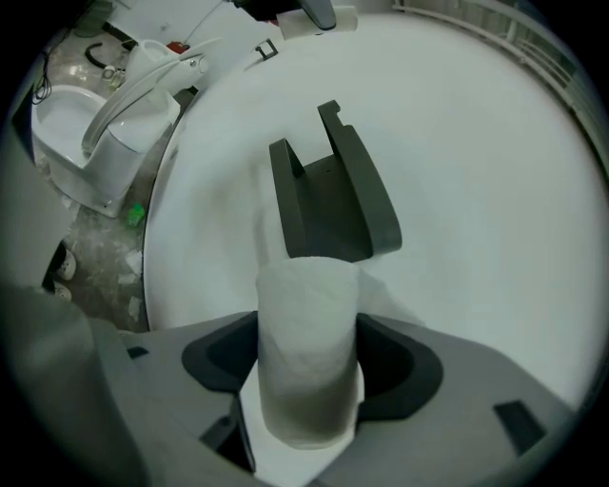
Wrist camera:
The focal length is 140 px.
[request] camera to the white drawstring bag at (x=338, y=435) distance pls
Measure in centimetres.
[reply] The camera can't see the white drawstring bag from here.
[request] At which pixel can you see a fresh toilet paper roll, and how far away, in centimetres?
[reply] (x=306, y=366), 6.4 cm
